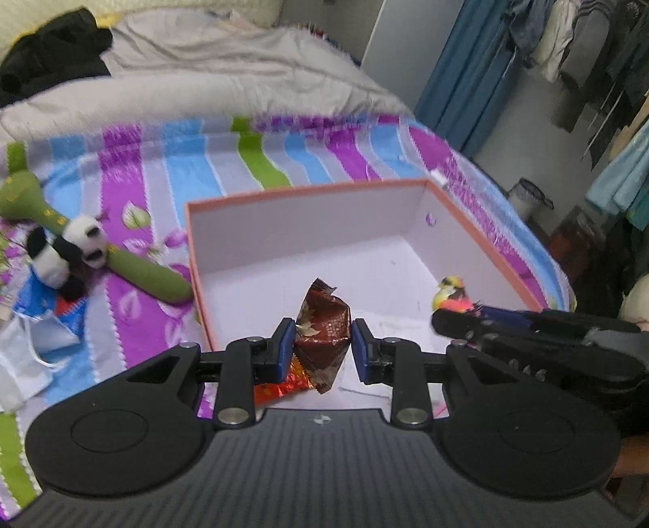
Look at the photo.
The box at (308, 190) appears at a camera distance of 13.1 in.
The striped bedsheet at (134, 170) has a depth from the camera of 16.6 in.
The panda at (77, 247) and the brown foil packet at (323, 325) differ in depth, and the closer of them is the brown foil packet.
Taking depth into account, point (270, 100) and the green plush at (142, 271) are 17.9 in apart.
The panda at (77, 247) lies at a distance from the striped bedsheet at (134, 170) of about 8.7 in.
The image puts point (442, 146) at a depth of 26.4 in.
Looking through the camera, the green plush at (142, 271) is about 12.2 in away.
